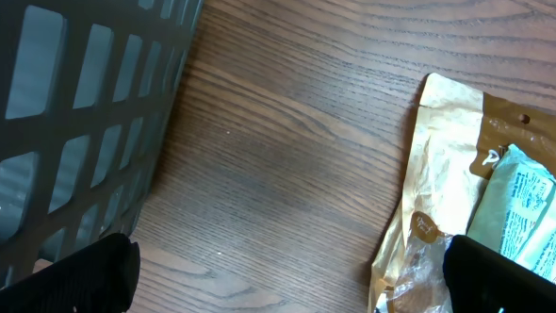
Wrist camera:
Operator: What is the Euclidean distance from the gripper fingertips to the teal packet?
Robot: 18.6cm.
